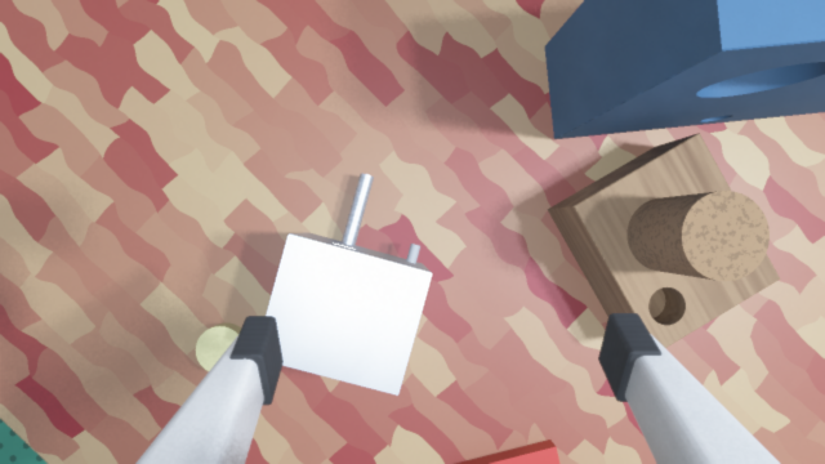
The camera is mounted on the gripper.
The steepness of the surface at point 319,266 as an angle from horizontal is 0 deg.
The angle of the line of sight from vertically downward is 3 deg.
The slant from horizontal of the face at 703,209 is 1 deg.
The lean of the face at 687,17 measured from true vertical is 0 deg.
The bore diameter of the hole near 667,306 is 2 centimetres.
